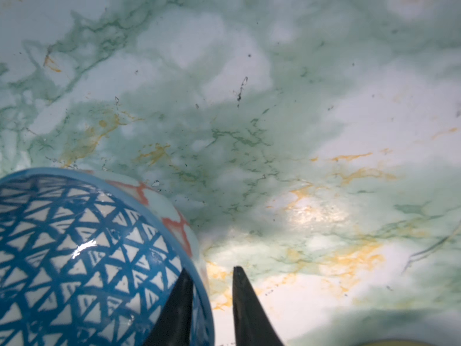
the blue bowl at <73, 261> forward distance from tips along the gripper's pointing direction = 1.0 in
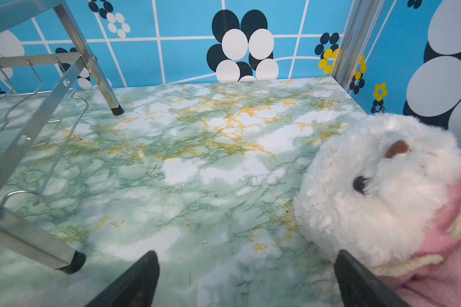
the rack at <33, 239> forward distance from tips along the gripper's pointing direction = 0.9 in
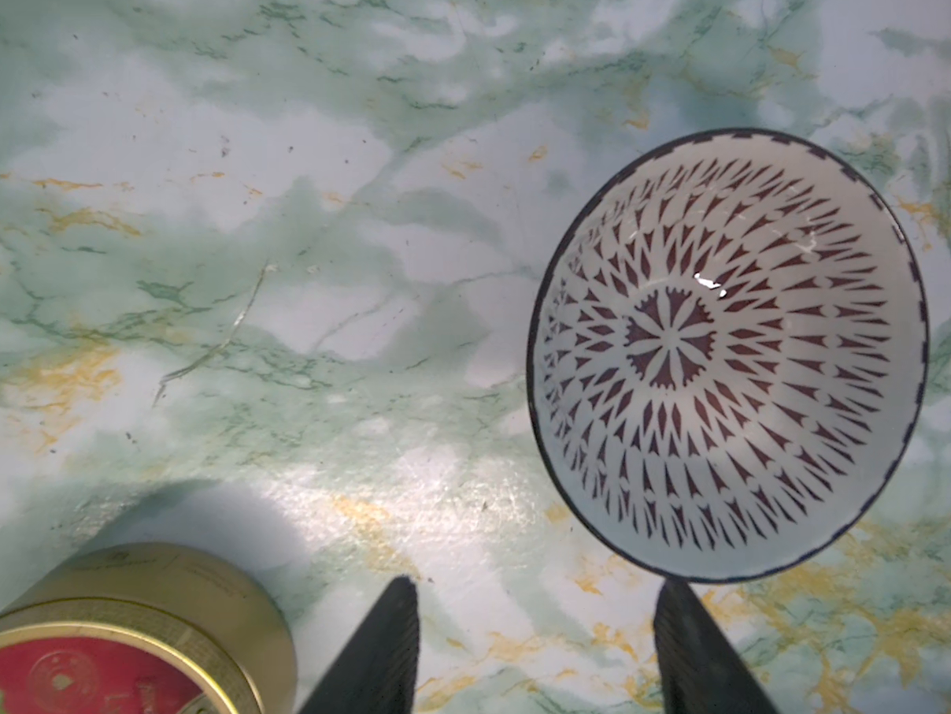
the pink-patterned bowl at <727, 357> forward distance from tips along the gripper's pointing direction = 4.1 in
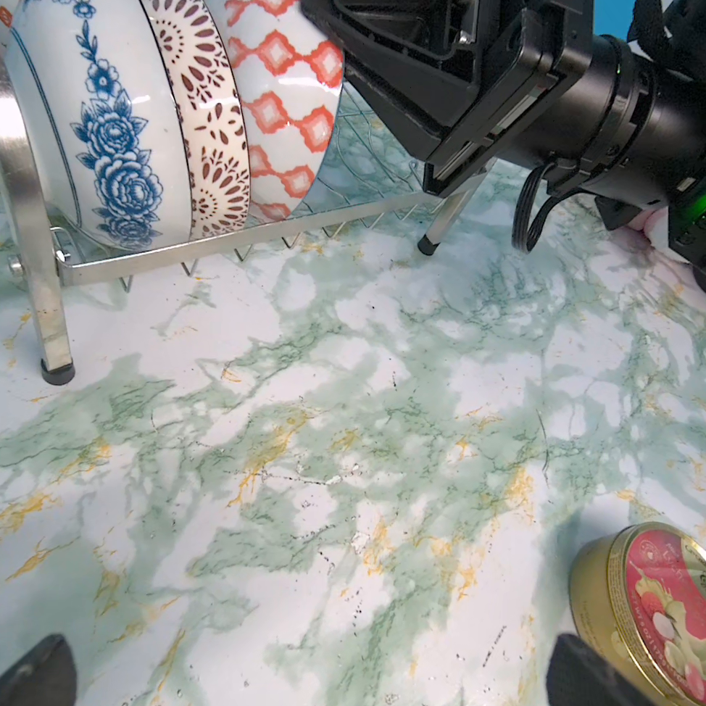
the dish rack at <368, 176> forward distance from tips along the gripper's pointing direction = 17.0 in
